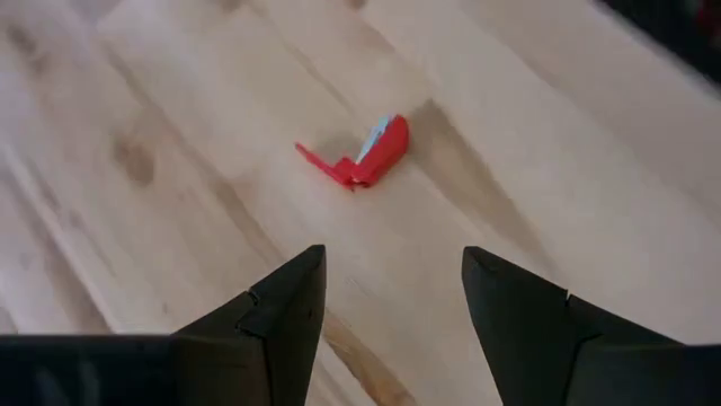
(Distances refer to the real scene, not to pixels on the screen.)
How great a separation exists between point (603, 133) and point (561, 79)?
0.037m

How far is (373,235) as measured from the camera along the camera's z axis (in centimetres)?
19.2

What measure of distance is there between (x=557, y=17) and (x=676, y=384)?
221mm

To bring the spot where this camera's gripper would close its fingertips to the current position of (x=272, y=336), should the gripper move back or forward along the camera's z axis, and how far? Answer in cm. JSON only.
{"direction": "back", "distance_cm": 4.7}

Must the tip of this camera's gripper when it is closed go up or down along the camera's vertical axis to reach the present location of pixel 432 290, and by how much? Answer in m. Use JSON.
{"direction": "down", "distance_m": 0.023}

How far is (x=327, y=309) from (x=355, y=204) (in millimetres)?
56

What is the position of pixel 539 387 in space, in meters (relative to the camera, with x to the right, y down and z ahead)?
(0.033, 0.034, 0.069)

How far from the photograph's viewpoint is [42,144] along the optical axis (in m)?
0.224

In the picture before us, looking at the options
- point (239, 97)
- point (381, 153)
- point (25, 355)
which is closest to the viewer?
point (25, 355)

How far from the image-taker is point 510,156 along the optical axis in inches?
7.58

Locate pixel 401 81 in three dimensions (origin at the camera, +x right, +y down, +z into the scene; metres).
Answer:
(0.022, -0.071, 0.207)

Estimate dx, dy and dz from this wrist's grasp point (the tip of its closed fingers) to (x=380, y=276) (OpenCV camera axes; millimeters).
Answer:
(-1, 17, 78)

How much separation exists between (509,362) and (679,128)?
18.5 cm

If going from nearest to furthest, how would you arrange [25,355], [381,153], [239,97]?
[25,355], [381,153], [239,97]

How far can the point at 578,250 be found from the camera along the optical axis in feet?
0.590

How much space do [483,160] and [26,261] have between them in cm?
26.6

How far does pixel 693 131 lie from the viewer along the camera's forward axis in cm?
18.5

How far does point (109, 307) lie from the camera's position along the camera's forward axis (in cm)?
19.9

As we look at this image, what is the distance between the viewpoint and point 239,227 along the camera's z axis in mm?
200

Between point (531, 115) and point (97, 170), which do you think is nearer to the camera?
point (531, 115)

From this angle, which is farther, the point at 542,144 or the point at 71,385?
the point at 542,144

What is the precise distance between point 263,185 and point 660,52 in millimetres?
229

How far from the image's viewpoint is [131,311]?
197mm

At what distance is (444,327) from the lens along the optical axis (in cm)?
17.9

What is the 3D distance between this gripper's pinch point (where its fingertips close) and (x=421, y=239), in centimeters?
8.2

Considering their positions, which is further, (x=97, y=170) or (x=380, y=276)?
(x=97, y=170)

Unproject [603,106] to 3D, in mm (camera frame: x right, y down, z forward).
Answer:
(128, -53, 193)
